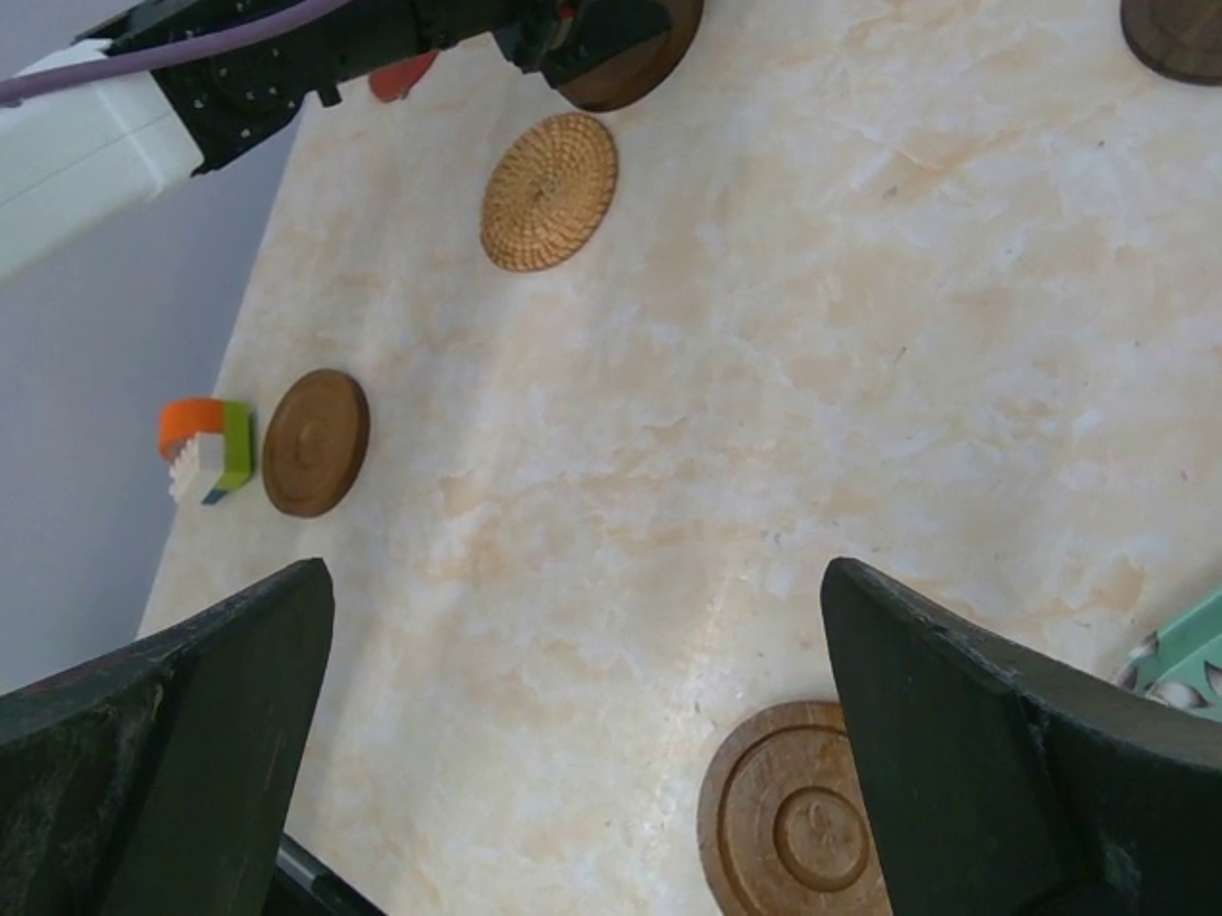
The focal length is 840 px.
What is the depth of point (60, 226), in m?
0.323
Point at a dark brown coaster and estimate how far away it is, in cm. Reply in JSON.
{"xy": [1213, 39], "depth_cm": 32.6}
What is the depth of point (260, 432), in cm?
65.8
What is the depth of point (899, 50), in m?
0.411
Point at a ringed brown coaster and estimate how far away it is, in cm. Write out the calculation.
Location: (318, 433)
Edge pixels: (291, 515), (339, 373)
Size in pixels = sqrt((339 - 291)**2 + (515 - 373)**2) = 150 px
Real size ~ 10.7 cm
Distance from the camera = focal length * real size / size in pixels = 840 * 10.7 / 150 = 59.9 cm
